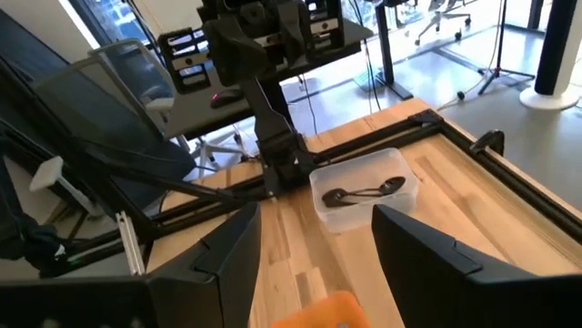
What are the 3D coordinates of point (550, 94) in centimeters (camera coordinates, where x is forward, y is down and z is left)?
(184.8, -43.8, -161.1)

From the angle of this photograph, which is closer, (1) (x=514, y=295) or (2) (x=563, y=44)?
(1) (x=514, y=295)

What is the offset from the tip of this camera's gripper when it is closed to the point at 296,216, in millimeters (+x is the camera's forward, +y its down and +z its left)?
(510, 93, 13)

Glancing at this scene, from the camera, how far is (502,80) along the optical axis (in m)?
2.210

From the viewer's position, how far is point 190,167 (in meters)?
1.840

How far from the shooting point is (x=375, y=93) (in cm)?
263.3

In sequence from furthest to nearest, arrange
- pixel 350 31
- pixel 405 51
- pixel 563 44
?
pixel 405 51 > pixel 563 44 > pixel 350 31

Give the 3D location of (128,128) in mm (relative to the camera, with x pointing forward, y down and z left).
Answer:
(1764, -208, 1018)

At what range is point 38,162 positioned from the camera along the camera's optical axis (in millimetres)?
2288

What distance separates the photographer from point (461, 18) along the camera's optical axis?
319.7 cm

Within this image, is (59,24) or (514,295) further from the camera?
(59,24)

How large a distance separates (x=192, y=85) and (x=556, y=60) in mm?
2238

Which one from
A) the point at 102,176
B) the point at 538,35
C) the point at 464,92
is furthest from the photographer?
the point at 538,35

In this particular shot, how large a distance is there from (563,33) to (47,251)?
245.9 cm

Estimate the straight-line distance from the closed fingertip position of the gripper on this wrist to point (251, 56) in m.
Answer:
0.182

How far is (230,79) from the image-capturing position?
28.0 centimetres

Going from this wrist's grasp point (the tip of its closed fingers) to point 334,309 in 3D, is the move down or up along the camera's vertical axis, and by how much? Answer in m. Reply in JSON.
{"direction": "down", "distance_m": 0.184}

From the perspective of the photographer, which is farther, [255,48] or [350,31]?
[350,31]

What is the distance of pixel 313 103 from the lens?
9.359 ft

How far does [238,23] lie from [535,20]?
3.409m

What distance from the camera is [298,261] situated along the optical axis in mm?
533

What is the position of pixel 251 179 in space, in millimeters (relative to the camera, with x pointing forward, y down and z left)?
(738, 41, 114)

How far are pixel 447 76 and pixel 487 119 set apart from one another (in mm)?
725

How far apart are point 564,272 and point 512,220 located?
0.311 feet

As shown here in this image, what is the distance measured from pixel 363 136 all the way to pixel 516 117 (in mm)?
1692

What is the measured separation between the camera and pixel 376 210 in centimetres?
10.3

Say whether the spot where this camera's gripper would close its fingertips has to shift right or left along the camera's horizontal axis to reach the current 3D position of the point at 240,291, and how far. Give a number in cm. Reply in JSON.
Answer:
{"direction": "left", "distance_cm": 2.5}
